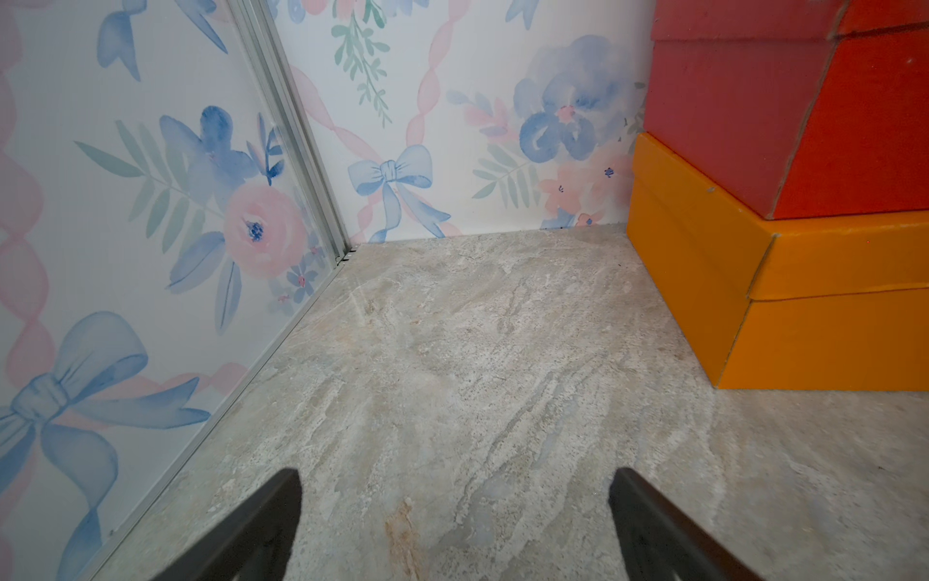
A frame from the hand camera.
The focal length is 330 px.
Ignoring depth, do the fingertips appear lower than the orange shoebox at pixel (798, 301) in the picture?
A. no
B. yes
B. yes
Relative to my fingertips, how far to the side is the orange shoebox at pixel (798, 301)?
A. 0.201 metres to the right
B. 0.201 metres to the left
A. 0.201 metres to the right
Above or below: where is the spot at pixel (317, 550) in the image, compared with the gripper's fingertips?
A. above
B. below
B. below
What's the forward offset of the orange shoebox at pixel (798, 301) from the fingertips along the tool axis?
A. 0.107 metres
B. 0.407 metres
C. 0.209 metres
A. 0.107 metres
